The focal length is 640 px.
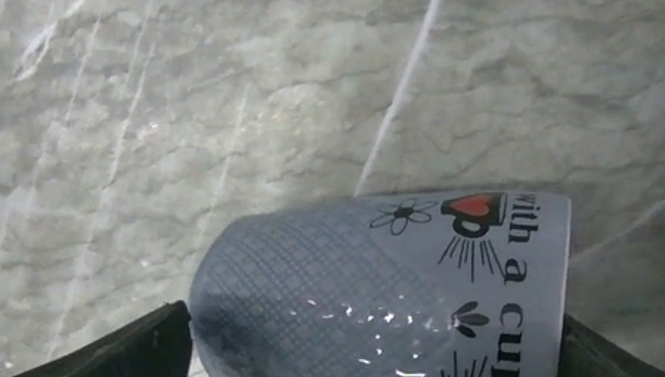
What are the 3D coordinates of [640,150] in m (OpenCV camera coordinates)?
(0.089, -0.011, 0.179)

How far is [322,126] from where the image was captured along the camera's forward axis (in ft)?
0.64

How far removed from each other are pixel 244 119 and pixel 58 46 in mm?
63

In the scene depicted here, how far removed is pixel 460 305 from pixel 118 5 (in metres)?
0.14

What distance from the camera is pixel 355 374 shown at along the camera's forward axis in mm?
130

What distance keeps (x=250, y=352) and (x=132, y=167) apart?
0.294 feet

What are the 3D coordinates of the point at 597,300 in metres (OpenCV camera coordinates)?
(0.080, 0.034, 0.185)

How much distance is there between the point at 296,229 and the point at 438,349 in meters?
0.05

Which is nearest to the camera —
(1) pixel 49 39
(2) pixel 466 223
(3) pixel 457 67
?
(2) pixel 466 223

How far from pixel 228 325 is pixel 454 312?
5.4cm

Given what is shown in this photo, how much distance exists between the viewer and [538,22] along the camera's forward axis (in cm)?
18.2

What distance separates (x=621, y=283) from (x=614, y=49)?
68mm

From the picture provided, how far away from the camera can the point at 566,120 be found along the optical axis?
0.18m

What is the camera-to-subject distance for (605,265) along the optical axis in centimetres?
18.4

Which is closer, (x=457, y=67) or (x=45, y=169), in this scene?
(x=457, y=67)

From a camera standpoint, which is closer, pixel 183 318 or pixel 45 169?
pixel 183 318

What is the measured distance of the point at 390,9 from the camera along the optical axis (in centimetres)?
18.9

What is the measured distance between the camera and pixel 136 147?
8.19 inches

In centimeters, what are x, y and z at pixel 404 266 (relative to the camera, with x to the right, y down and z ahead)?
(1.5, 1.6, 13.3)

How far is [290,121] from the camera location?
19.8 cm

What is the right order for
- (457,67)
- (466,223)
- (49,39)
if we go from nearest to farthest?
(466,223) → (457,67) → (49,39)

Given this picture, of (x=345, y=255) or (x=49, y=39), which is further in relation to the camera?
(x=49, y=39)

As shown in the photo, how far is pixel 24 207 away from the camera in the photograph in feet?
0.71
